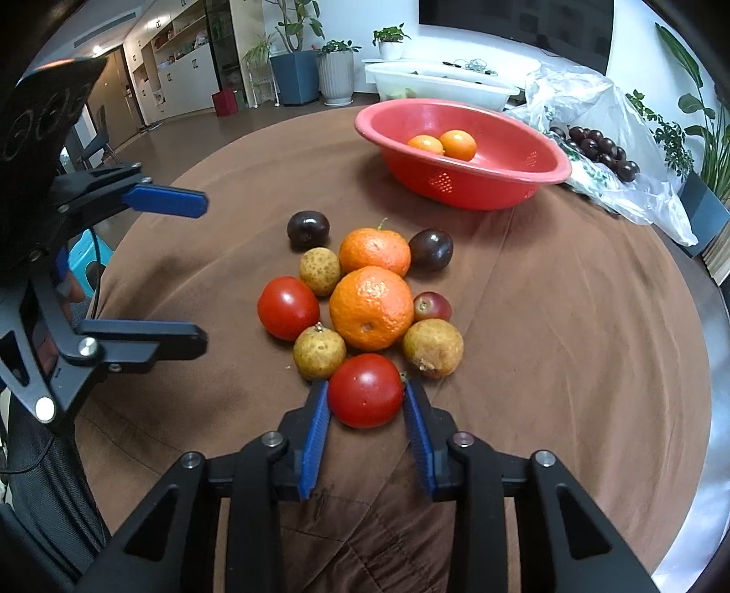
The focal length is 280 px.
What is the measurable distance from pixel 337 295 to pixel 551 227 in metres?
0.204

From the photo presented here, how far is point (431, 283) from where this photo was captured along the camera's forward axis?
0.166 metres

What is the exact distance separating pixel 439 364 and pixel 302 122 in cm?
41.9

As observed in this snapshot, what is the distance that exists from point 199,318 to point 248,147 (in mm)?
284

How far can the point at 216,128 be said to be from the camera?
1862mm

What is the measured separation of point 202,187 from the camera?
25.6 centimetres

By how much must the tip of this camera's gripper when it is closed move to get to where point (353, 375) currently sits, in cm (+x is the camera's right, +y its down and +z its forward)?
(-0.6, -1.3, -1.9)

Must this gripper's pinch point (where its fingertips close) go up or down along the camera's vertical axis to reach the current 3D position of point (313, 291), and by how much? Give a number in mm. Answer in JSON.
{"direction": "up", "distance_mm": 51}

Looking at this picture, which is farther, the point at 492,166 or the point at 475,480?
the point at 492,166

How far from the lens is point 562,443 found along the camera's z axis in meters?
0.108

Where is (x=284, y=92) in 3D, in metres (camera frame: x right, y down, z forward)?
(-0.729, -1.994, 1.804)

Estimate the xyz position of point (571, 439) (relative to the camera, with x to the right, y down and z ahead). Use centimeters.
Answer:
(10.9, 6.5, 10.8)

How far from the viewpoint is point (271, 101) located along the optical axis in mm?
2150

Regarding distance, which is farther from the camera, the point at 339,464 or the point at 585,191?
the point at 585,191

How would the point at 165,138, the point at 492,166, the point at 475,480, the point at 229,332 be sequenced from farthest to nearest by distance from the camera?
the point at 165,138
the point at 492,166
the point at 229,332
the point at 475,480

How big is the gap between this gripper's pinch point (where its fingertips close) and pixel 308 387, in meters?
0.030

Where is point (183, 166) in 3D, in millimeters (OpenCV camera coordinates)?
(-1307, -1078, 1464)

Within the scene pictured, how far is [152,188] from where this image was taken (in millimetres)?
119

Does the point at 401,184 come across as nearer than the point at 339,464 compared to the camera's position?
No

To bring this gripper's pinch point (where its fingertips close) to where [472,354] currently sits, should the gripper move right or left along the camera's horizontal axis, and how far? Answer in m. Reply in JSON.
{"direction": "right", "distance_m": 0.055}

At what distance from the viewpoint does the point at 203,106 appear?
2320mm

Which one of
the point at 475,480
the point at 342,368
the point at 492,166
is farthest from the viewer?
the point at 492,166

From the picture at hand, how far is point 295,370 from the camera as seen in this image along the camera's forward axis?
0.453ft

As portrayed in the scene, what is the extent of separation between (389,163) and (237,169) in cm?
18.8

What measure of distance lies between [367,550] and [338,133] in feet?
1.332

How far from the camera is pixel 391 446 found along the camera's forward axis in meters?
0.116

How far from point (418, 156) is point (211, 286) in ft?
0.528
